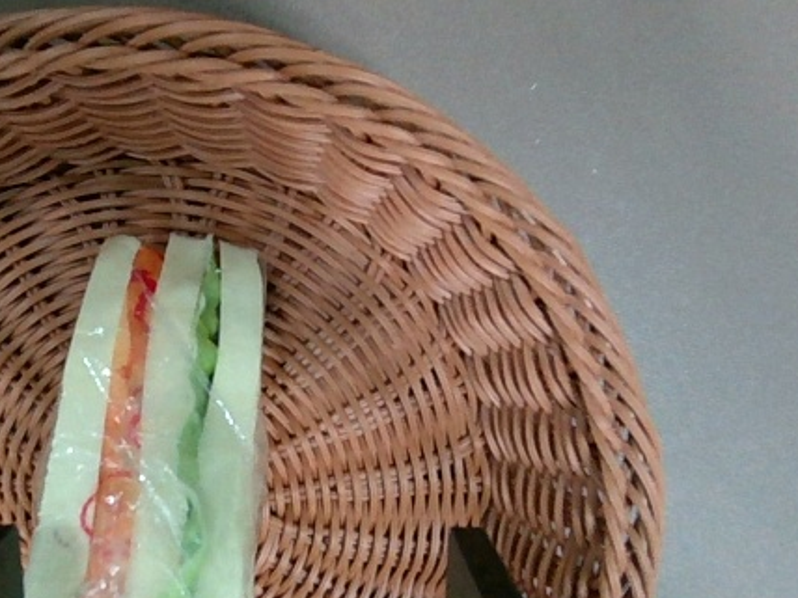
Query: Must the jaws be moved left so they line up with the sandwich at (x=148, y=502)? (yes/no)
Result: yes
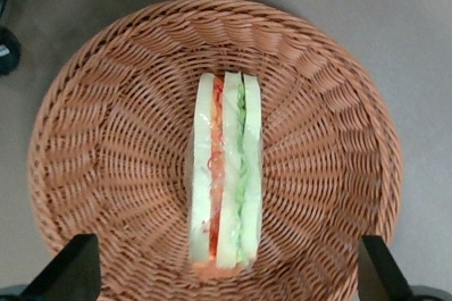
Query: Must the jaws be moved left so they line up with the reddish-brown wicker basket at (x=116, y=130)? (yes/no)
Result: yes
